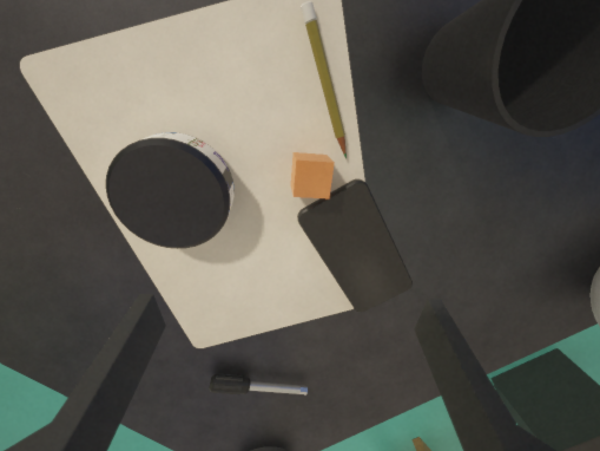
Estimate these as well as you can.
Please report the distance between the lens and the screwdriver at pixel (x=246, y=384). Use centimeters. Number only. 32.3
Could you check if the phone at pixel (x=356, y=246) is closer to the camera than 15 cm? Nope
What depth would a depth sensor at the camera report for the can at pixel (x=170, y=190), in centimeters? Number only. 18.9
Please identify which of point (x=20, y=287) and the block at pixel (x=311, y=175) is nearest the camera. block at pixel (x=311, y=175)
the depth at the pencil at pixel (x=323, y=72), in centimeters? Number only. 19.0
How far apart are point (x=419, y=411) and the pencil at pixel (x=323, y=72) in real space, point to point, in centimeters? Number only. 224.1
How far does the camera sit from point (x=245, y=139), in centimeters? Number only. 21.2
